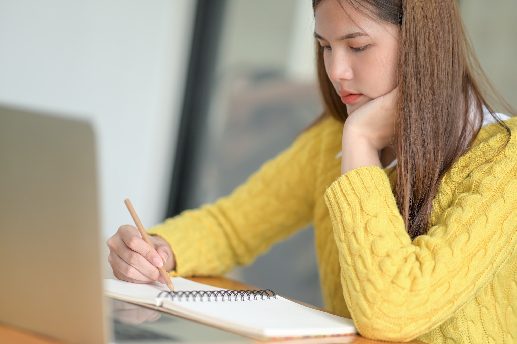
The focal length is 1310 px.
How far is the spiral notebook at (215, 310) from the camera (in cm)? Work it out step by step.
Edge pixels: (104, 285), (355, 333)
True span: about 32.1 cm
Span in the image = sqrt((355 - 104)^2 + (333 - 285)^2) = 256 px
Distance = focal length * true span / span in the image = 1310 * 32.1 / 256 = 164.3 cm
